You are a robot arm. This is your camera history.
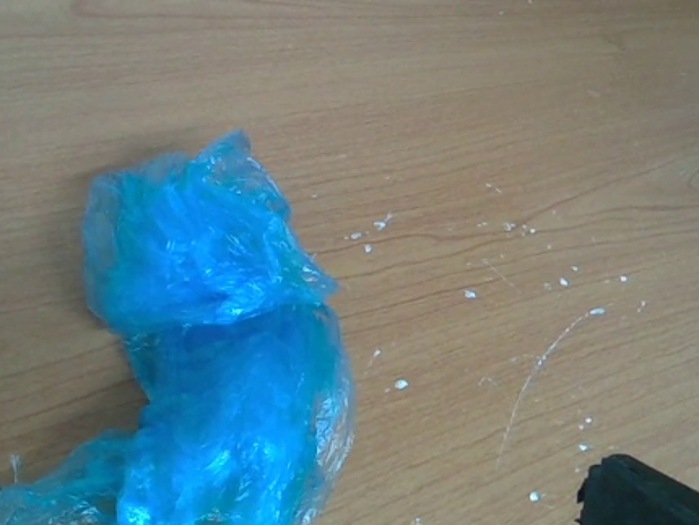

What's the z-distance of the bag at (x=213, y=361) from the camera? 23.4 cm
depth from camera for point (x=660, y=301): 39.3 cm
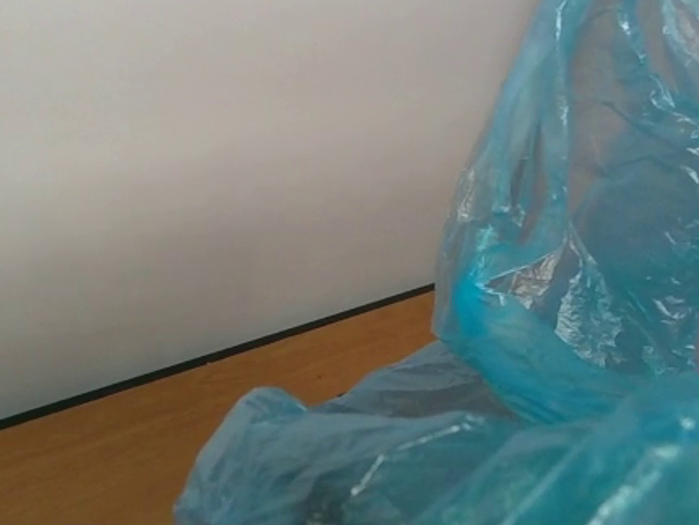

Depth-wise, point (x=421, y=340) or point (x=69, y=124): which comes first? Point (x=69, y=124)
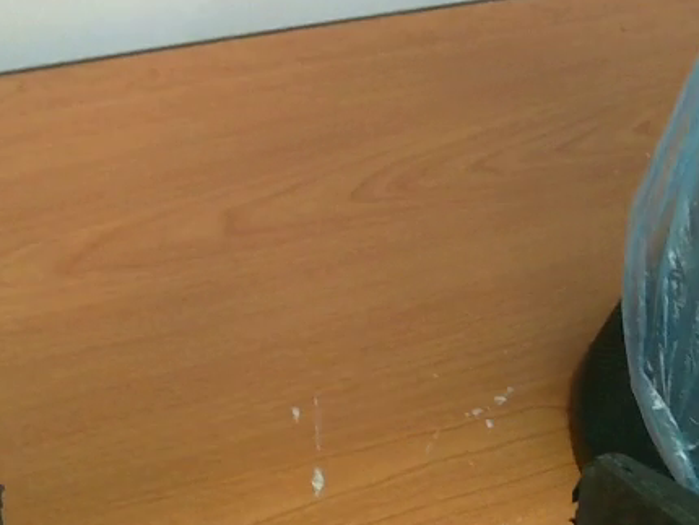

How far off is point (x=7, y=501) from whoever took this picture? 29.8 cm
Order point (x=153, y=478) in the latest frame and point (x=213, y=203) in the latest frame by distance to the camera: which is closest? Point (x=153, y=478) in the latest frame
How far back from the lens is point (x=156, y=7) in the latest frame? 51.9 cm
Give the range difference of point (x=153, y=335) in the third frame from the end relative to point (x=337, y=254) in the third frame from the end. -7.4 cm
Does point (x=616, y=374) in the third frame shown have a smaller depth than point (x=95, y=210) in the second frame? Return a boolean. True
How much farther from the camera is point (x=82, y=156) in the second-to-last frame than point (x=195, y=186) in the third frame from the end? 25.8 cm
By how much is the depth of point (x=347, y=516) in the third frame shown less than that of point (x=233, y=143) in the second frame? 27.0 cm
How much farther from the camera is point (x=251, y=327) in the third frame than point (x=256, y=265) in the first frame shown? 13.4 cm
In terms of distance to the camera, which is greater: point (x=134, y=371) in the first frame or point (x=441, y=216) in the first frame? Point (x=441, y=216) in the first frame
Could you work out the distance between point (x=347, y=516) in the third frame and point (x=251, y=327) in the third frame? 11.9 cm
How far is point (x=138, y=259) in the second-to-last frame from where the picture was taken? 58.9 cm
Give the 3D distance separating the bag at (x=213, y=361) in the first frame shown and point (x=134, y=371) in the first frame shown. 4.3 cm
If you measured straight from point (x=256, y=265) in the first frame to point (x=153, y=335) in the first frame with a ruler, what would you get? 5.0 cm
